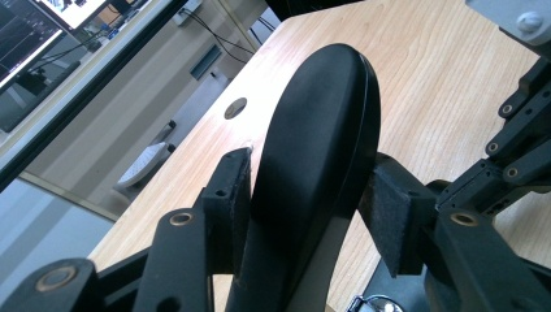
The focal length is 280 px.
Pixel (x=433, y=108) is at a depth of 259 mm.
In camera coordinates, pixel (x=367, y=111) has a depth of 80 mm.
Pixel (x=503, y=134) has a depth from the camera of 153 mm.
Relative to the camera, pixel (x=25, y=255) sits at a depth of 1118 mm.
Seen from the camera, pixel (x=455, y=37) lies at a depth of 295 mm.
